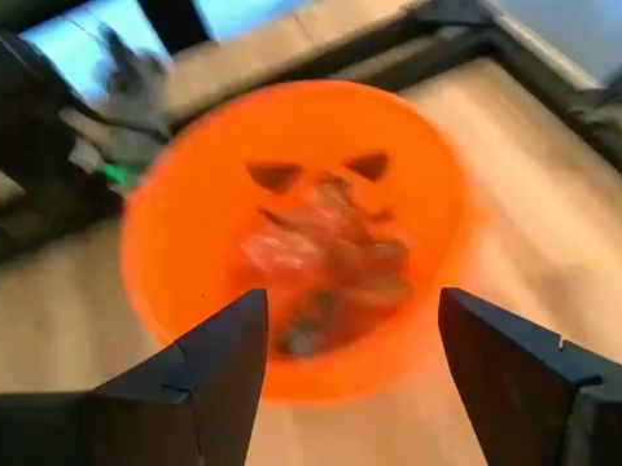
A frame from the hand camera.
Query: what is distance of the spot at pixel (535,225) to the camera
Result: The spot at pixel (535,225) sits about 10.6 inches away.
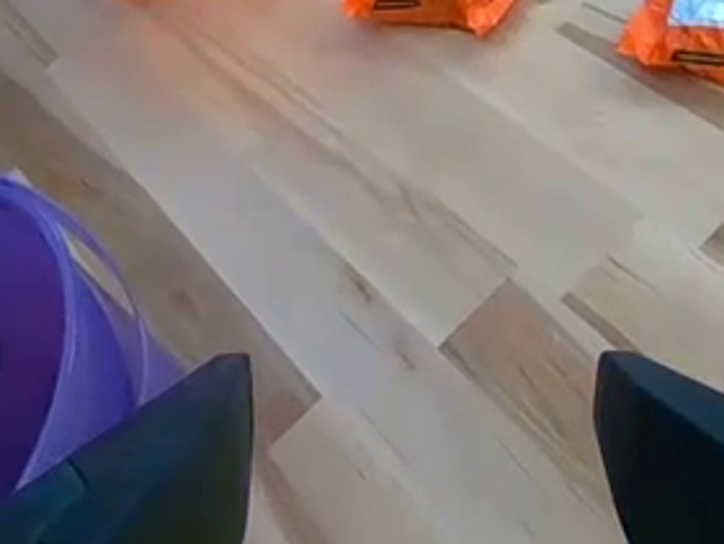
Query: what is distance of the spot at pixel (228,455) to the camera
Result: The spot at pixel (228,455) sits about 3.6 inches away.
